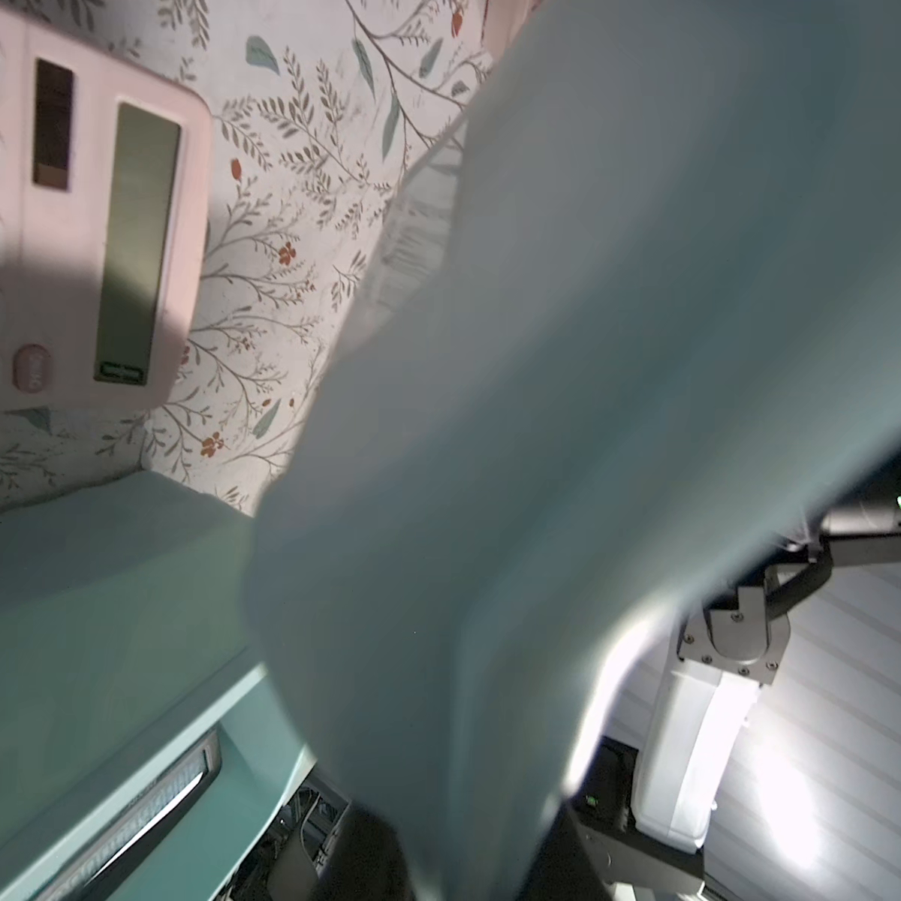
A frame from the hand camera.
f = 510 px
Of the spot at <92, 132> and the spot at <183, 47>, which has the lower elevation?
the spot at <183, 47>
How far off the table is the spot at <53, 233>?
27 mm
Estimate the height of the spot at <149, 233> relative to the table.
37 mm
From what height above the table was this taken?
207 mm
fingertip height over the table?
211 mm
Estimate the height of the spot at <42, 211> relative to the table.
27 mm
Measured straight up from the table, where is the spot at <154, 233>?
37 mm
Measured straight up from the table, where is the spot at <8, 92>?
25 mm
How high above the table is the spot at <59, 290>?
28 mm
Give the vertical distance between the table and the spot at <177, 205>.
41 mm
